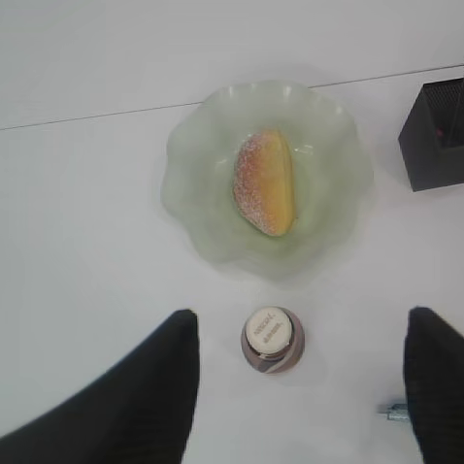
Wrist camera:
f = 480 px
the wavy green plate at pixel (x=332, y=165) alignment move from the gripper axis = Right: 1.6 in, then down: 2.6 in.
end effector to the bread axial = 14.5 in.
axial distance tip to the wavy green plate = 16.6 in.
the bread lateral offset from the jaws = Left: 1.4 in.
